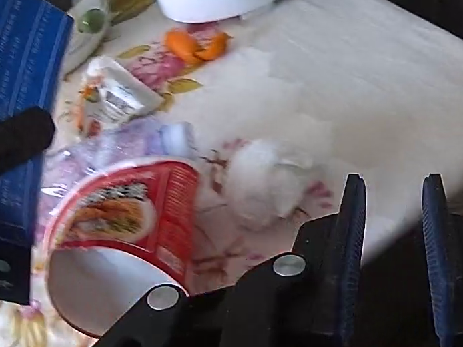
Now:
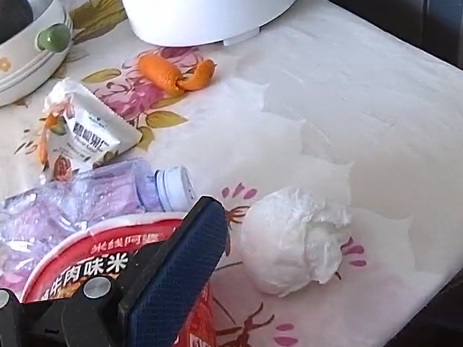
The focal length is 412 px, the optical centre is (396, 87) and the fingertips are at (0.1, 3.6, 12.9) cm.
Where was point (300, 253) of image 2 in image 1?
[264, 190]
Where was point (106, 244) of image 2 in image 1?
[114, 180]
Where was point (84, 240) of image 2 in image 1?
[99, 179]
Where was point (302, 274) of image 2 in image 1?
[267, 209]
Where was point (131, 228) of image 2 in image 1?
[134, 168]
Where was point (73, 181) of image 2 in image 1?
[100, 138]
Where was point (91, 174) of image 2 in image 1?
[114, 131]
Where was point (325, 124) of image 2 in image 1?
[319, 87]
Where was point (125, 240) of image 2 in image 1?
[128, 177]
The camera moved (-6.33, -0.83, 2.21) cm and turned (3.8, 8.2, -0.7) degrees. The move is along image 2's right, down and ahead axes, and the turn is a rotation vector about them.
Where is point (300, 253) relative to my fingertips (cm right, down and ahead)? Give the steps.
In image 1: (264, 190)
Lens distortion: noticeable, but triangulation still works here
Without the rotation = (264, 190) rotated by (-3.8, -8.2, 0.7) degrees = (190, 225)
Parallax in x = 190 − 300 = -110 px
Pixels from centre = 190 − 396 = -206 px
Depth = (focal length × move right − pixels from centre × move ahead) ÷ parallax = (412 × (-6.33) − (-206) × 2.21) ÷ (-110) = (-2607.96 − (-455.26)) ÷ (-110) = -2152.7 ÷ (-110) = 19.6 cm
Right of the camera ≈ -5.0 cm
Down from the camera ≈ 8.6 cm
From the fingertips = (right, down, depth) − fingertips = (-5.0, 8.6, 19.6) − (0.1, 3.6, 12.9) = (-5.1, 5.0, 6.7) cm
Between the fingers? no
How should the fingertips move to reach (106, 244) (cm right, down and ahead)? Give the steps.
In image 1: (114, 180)
Lens distortion: too large to triangulate
Estimated depth ≈ 15.7 cm
Right of the camera ≈ -14.5 cm
Down from the camera ≈ 7.9 cm
From the fingertips = (right, down, depth) − fingertips = (-14.5, 7.9, 15.7) − (0.1, 3.6, 12.9) = (-14.6, 4.3, 2.8) cm
Between the fingers? no
